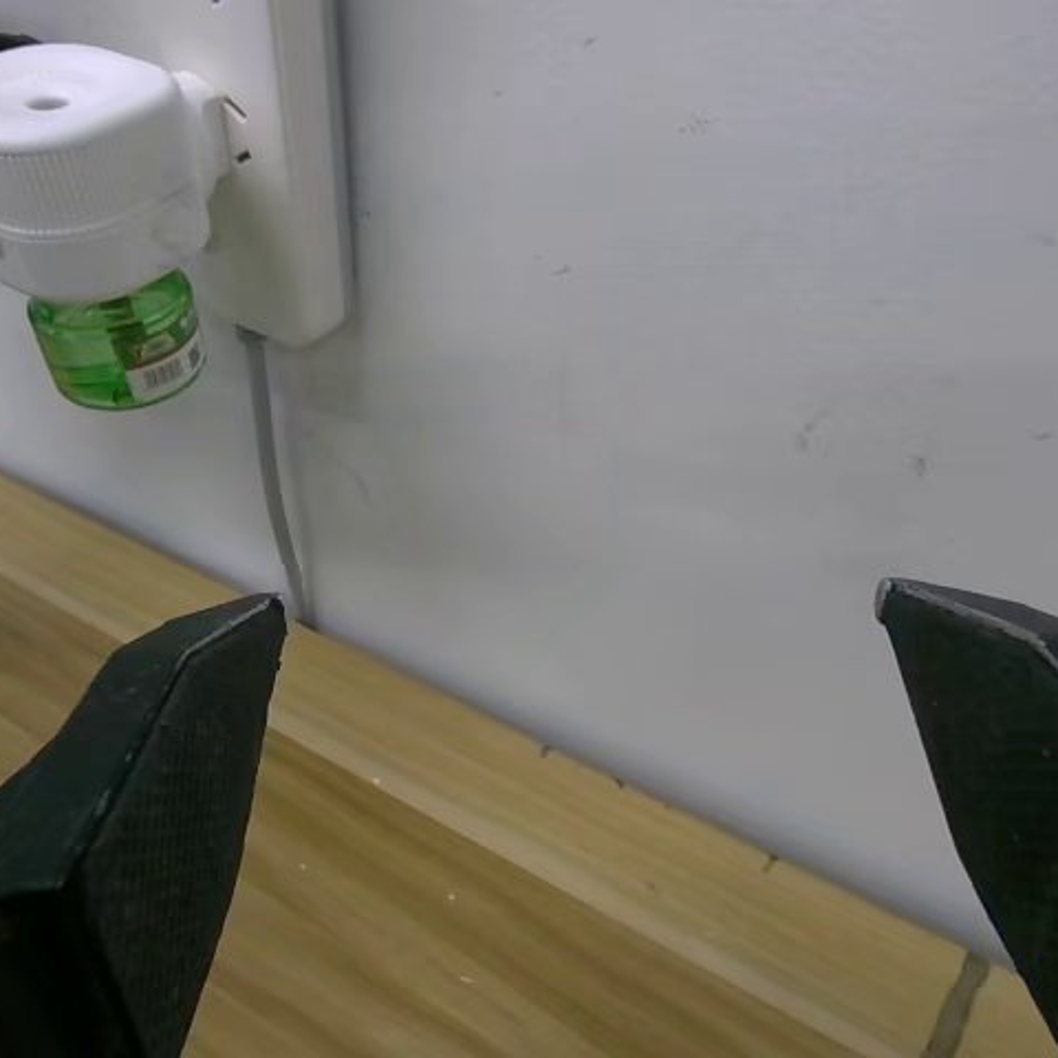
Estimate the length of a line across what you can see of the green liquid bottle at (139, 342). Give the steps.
Actual size: about 4.0 cm
Edges: (47, 362), (196, 331)
Size in the image = sqrt((196 - 47)^2 + (362 - 331)^2) = 152 px
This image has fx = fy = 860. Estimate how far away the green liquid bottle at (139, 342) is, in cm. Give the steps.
Distance = focal length * actual size / size in the image = 860 * 4.0 / 152 = 22.6 cm
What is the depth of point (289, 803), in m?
0.34
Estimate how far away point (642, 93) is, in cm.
22.9
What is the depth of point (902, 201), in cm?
21.3
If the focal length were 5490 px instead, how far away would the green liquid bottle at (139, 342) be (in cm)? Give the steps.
Distance = focal length * actual size / size in the image = 5490 * 4.0 / 152 = 144.5 cm
